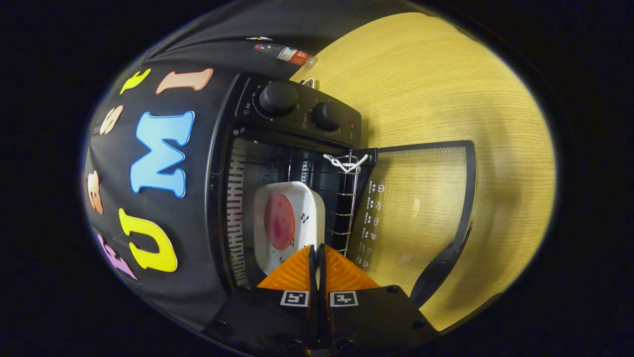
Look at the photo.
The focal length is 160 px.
How far apart, point to point, are the point at (226,94) and the rack located at (346,198)? Use a full sentence.
Answer:
Between the point at (226,94) and the rack located at (346,198), the distance is 18.0 centimetres.
Estimate depth: the rack located at (346,198). Use a full sentence.
Answer:
Relative to the camera, the rack located at (346,198) sits at a depth of 17.9 centimetres.
Depth-wise, the point at (226,94) or the point at (382,106): which comes first? Use a full sentence.
Answer:
Of the point at (226,94) and the point at (382,106), the one in front from the camera's view is the point at (226,94).
Depth to the point at (278,130), please. Use a full sentence.
Answer:
Relative to the camera, the point at (278,130) sits at a depth of 13.9 centimetres.
depth of the point at (393,273)
Use a full sentence.
Answer:
The depth of the point at (393,273) is 13.8 centimetres.
Depth of the point at (410,99) from the viewer? Use a full sentence.
Answer:
Measured from the camera, the point at (410,99) is 16.1 centimetres away.
